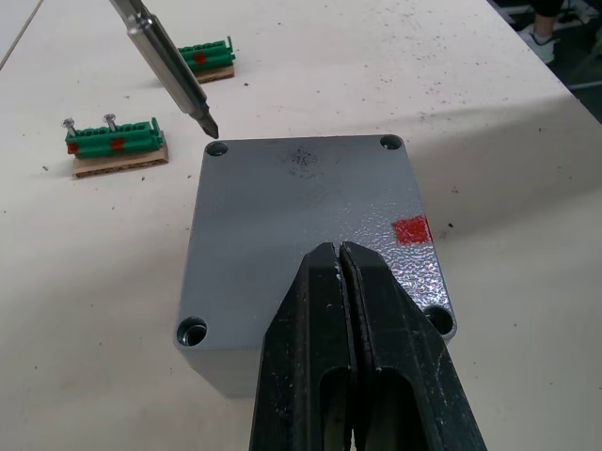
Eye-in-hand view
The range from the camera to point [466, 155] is 0.209 m.
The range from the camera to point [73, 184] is 0.200 m.
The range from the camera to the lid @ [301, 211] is 0.119 m.
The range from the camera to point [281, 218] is 0.118 m.
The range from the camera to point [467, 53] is 0.271 m.
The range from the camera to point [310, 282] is 0.080 m.
